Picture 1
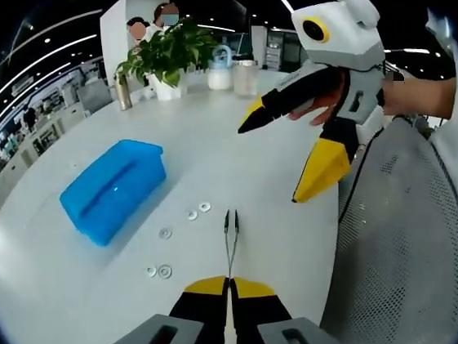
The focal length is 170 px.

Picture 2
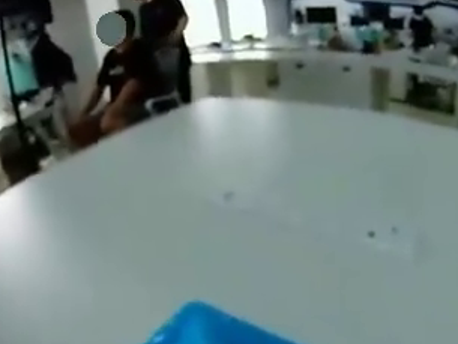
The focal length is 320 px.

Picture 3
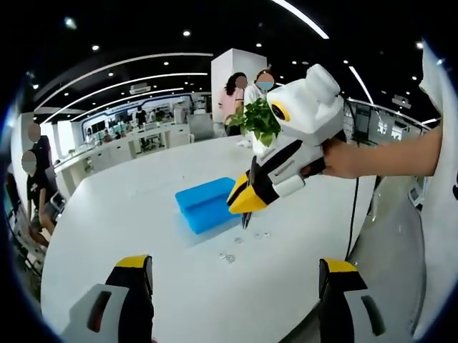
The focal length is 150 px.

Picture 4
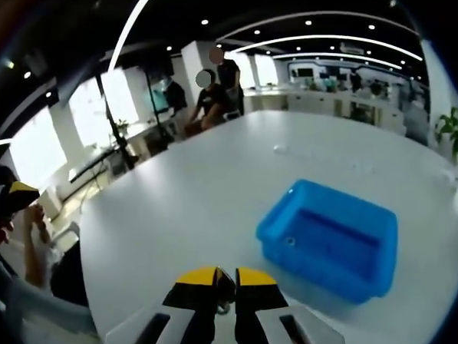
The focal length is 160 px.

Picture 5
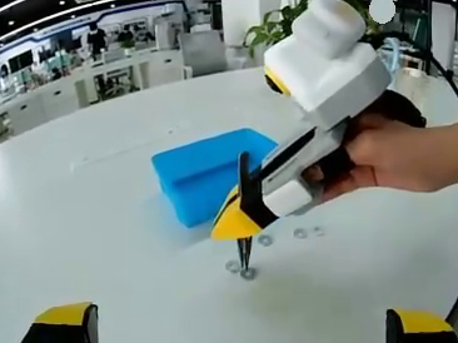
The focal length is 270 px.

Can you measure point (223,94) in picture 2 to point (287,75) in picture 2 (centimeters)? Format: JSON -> {"result_cm": 79.3}
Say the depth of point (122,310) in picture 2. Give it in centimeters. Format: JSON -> {"result_cm": 26.4}
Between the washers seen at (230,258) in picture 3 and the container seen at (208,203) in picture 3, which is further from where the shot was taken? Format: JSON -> {"result": "container"}
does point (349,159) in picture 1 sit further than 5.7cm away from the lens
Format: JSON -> {"result": true}
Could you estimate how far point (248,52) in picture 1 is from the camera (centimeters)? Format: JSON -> {"result_cm": 164.1}
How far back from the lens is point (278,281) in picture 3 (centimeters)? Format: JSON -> {"result_cm": 21.5}
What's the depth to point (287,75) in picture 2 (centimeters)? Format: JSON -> {"result_cm": 242.4}
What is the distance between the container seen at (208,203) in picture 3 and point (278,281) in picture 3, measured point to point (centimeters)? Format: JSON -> {"result_cm": 27.9}
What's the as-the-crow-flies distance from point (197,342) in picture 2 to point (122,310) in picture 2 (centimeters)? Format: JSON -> {"result_cm": 9.7}
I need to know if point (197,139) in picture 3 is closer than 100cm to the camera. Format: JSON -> {"result": false}
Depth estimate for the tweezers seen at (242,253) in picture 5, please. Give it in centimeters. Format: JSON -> {"result_cm": 24.1}
